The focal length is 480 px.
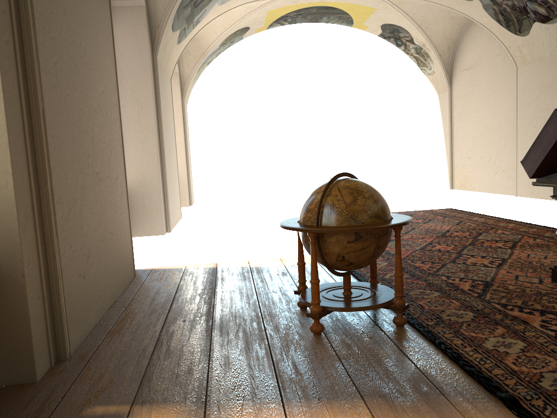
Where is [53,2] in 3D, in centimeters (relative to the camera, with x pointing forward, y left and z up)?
(439, 205, 196)

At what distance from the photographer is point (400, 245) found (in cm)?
438

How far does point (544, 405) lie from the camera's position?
292 centimetres

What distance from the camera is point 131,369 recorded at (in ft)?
12.6

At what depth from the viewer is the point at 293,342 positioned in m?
4.24

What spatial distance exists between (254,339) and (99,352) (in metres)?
1.36

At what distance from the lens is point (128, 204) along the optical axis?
7071mm

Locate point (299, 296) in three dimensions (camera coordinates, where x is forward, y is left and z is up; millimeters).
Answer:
(4835, -215, -779)

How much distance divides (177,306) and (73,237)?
1516 mm

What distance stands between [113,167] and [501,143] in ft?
48.2

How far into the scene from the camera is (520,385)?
318cm

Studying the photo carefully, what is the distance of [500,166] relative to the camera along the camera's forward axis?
1709 centimetres

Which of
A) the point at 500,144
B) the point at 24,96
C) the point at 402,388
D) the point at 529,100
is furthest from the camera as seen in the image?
the point at 500,144

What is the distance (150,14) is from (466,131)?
43.8 ft

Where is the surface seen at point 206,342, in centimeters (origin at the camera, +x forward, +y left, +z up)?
(435, 65, -111)

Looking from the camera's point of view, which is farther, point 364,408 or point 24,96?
point 24,96

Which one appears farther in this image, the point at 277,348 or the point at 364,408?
the point at 277,348

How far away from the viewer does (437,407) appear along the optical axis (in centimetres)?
302

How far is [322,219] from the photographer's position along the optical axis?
4353mm

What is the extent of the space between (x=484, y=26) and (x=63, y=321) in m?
16.2

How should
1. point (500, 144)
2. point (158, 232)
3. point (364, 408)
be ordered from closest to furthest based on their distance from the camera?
point (364, 408) < point (158, 232) < point (500, 144)

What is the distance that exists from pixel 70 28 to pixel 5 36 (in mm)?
1419
